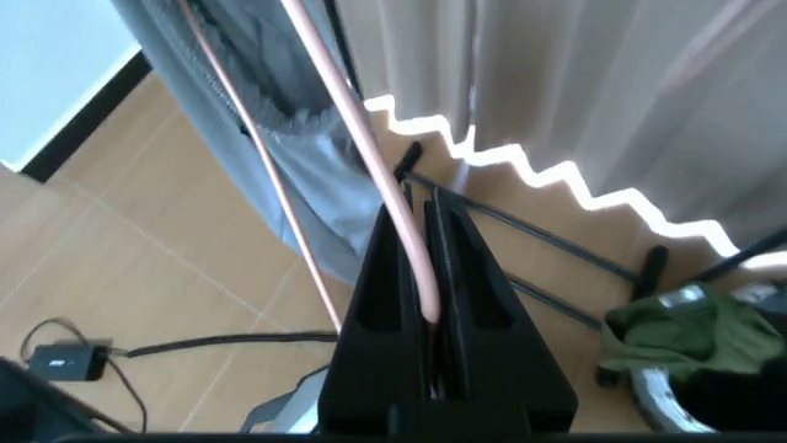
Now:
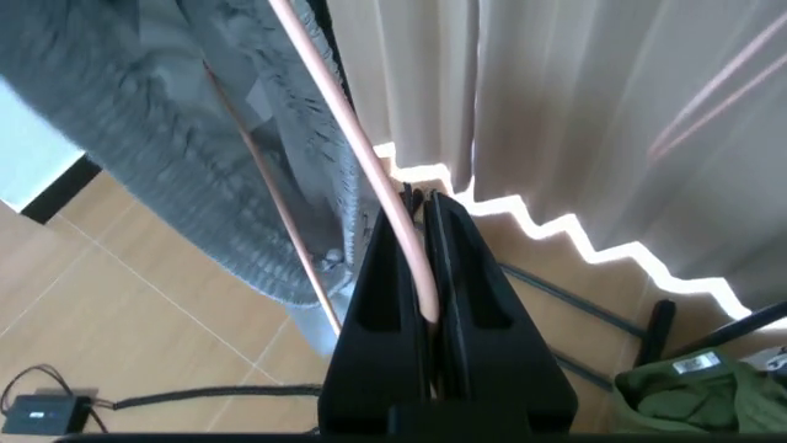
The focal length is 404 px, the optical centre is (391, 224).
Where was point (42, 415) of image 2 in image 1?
[62, 363]
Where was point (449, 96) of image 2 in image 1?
[447, 41]
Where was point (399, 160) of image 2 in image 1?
[397, 113]
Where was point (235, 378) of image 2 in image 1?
[243, 326]
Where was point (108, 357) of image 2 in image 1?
[120, 309]
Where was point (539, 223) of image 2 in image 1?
[537, 170]
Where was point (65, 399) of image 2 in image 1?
[83, 348]
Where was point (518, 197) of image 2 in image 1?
[517, 146]
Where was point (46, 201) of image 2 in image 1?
[46, 157]
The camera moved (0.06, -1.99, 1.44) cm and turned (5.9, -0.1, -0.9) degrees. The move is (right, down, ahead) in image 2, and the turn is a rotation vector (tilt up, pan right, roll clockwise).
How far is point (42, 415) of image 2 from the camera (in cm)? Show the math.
In image 1: (62, 363)
Lens distortion: small
Without the rotation = (62, 363) rotated by (-5.9, 0.1, 0.9) degrees = (47, 406)
Shift in y = 406 − 415 = -9 px, too small to triangulate
Depth ≈ 108.5 cm
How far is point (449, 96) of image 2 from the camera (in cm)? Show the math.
In image 1: (447, 41)
Lens distortion: small
Without the rotation = (447, 41) rotated by (-5.9, 0.1, 0.9) degrees = (448, 90)
Shift in y = 90 − 96 = -6 px, too small to triangulate
Depth ≈ 91.6 cm
